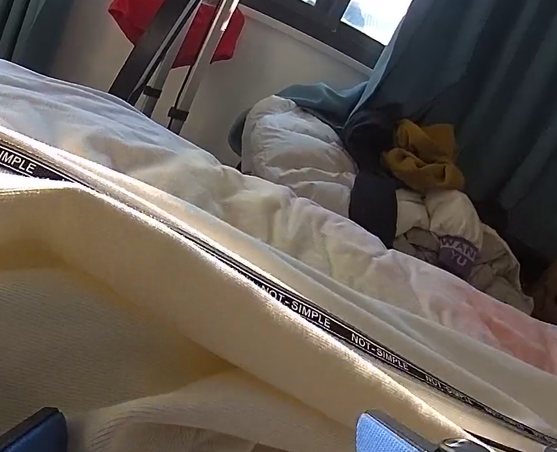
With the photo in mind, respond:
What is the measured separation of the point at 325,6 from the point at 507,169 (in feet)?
2.75

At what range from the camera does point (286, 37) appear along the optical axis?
58.66 inches

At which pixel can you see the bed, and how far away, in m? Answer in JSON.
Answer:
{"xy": [416, 287], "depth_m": 0.509}

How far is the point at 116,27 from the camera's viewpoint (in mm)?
1415

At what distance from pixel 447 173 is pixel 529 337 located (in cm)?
69.5

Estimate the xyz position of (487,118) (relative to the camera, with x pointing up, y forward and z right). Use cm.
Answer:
(38.1, 154.0, 71.3)

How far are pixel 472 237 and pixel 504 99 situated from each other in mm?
699

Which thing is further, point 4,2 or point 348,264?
point 4,2

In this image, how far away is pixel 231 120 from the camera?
5.009ft

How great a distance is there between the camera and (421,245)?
1.11 m

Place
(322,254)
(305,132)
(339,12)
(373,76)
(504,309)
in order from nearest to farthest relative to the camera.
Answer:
(322,254) → (504,309) → (305,132) → (373,76) → (339,12)

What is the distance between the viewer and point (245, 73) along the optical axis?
1494 millimetres

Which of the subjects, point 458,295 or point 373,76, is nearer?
point 458,295

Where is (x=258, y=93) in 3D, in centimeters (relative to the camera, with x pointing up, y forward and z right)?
(42.3, 151.8, -5.6)

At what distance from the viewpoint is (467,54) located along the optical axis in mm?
1396

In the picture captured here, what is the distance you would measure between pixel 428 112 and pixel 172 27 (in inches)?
37.42

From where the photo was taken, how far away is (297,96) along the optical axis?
1.37 meters

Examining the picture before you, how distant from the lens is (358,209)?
3.524 ft
